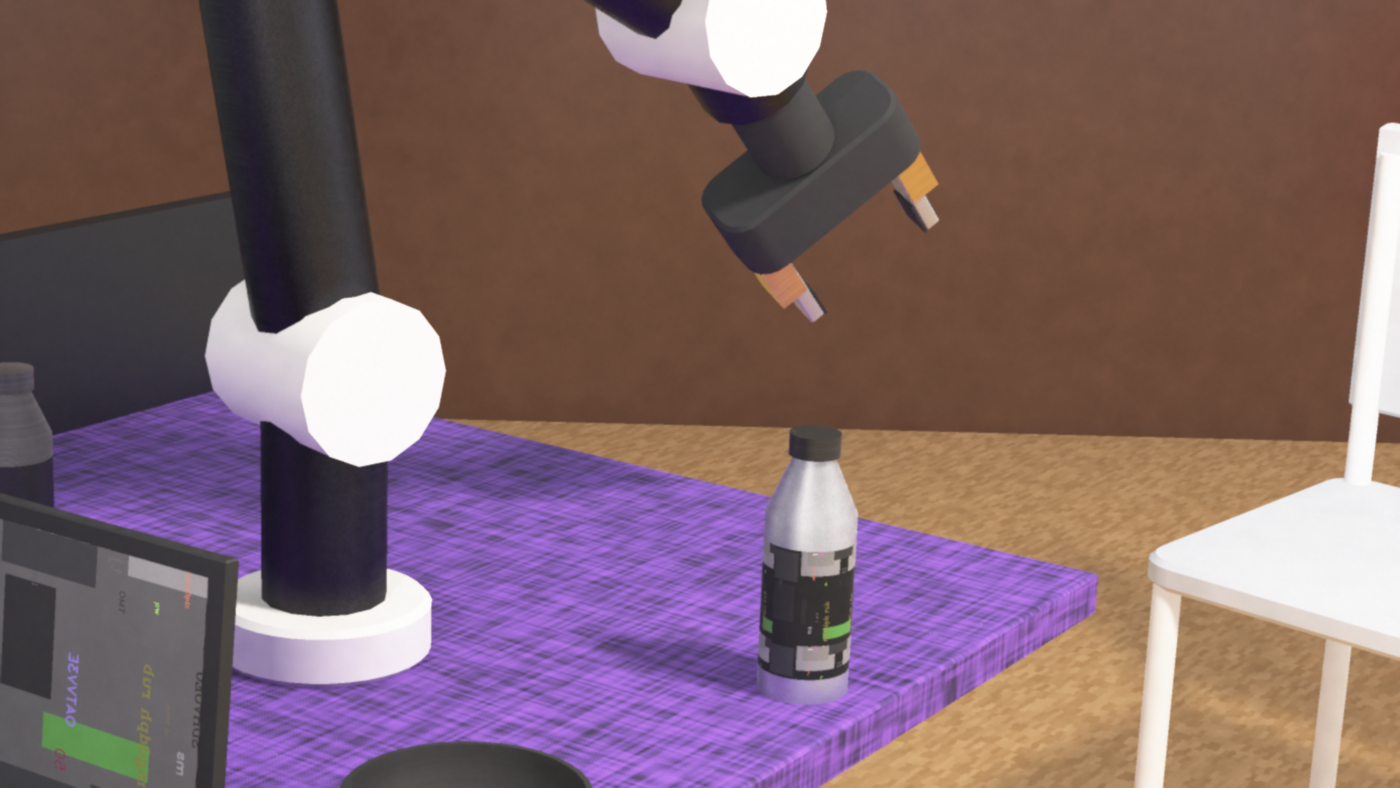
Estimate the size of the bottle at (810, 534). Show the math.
True size ~ 16.1 cm
Edge pixels: (801, 703), (816, 425)
Size in pixels = sqrt((816 - 801)**2 + (703 - 425)**2) = 278 px
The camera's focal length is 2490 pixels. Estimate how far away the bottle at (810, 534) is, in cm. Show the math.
Depth = focal length * true size / size in pixels = 2490 * 16.1 / 278 = 144.2 cm
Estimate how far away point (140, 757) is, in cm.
107.0
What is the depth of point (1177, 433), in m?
4.531
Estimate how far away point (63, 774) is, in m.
1.097
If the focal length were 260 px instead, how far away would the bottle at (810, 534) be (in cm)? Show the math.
Depth = focal length * true size / size in pixels = 260 * 16.1 / 278 = 15.1 cm
